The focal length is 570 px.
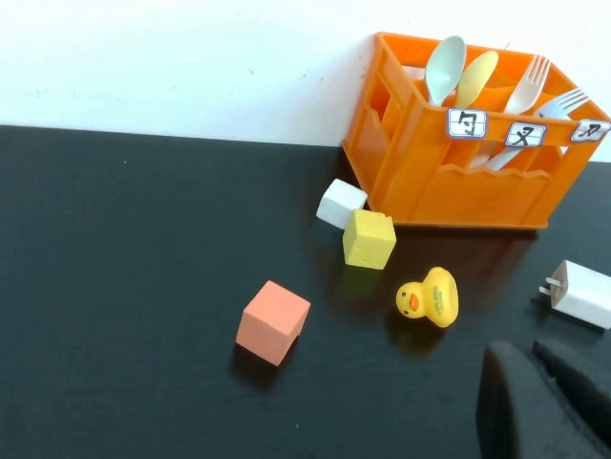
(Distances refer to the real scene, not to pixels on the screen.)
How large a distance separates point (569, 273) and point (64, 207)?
0.459 m

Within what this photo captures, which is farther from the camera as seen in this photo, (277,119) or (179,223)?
(277,119)

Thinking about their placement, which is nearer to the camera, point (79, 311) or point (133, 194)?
point (79, 311)

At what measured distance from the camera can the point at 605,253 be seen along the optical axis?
0.653 meters

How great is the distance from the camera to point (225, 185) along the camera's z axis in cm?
57.3

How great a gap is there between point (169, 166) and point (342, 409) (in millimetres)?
297

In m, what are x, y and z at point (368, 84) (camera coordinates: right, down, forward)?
(0.070, -0.160, 0.607)

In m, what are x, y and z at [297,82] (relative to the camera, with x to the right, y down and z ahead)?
(-0.005, -0.163, 0.609)

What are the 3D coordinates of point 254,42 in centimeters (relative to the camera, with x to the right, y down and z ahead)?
(-4.6, -19.0, 56.6)

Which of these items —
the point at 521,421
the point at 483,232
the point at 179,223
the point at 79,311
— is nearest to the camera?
the point at 521,421

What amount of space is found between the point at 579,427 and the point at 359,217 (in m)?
0.445

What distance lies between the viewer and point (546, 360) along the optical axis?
100 mm

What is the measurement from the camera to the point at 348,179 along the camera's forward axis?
637mm

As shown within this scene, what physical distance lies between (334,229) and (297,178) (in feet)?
0.274

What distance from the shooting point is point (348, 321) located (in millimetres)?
475

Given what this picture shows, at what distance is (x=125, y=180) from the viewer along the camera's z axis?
541mm

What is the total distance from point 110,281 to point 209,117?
236 millimetres

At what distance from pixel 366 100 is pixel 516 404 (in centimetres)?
55.2

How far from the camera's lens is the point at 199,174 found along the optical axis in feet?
1.886

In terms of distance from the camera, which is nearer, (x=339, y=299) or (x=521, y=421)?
(x=521, y=421)

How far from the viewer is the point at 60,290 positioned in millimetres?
427

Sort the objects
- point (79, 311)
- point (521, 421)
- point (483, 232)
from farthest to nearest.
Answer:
point (483, 232)
point (79, 311)
point (521, 421)

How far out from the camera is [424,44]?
23.70 inches
